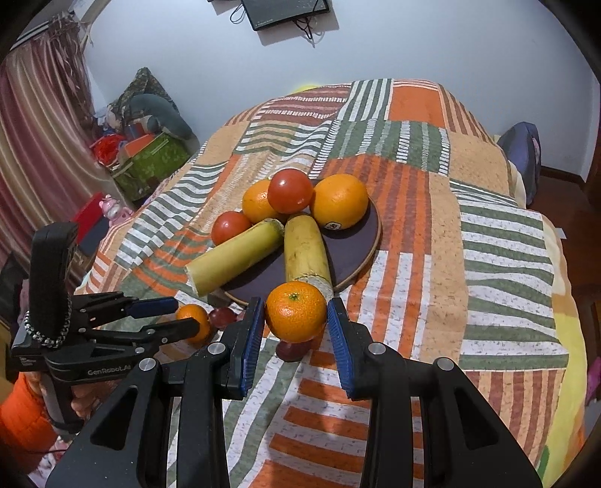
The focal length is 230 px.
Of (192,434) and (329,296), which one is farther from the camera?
(329,296)

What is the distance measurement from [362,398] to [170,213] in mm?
451

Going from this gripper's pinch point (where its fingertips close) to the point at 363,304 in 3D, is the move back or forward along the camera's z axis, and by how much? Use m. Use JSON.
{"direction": "forward", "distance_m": 0.048}

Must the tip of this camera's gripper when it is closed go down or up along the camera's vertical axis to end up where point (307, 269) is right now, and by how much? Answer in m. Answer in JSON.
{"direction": "up", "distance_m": 0.022}

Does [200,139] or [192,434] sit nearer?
[192,434]

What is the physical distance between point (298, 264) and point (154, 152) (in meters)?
1.555

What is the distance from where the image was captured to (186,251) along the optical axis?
0.325 metres

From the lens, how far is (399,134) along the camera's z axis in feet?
1.047

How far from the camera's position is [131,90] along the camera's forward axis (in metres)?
1.013

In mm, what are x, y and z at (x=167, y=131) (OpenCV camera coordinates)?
(-868, -806, 1275)

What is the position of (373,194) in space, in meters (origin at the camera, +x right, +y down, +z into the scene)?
(0.103, -0.070, 0.281)

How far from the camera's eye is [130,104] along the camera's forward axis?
1064 millimetres

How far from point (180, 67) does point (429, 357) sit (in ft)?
5.665

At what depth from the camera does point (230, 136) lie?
1.577 feet

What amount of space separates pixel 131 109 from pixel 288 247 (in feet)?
5.662

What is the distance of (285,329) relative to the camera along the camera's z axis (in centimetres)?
11.1

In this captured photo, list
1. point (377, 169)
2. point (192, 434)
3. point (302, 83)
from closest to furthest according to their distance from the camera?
point (192, 434) < point (377, 169) < point (302, 83)

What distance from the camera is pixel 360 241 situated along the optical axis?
0.718 feet

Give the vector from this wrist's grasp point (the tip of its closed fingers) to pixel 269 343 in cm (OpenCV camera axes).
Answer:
(-2.2, 4.4, 5.7)

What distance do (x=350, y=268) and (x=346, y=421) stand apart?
12.5cm

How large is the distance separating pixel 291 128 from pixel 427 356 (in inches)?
17.71

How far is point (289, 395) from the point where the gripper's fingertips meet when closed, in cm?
7.4

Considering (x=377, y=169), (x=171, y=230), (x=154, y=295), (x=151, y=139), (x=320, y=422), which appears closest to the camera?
(x=320, y=422)

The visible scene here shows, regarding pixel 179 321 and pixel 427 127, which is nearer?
pixel 179 321

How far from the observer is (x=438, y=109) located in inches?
13.65

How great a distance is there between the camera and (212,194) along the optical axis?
401 millimetres

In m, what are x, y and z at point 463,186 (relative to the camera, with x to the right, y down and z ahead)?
(0.253, -0.094, 0.269)
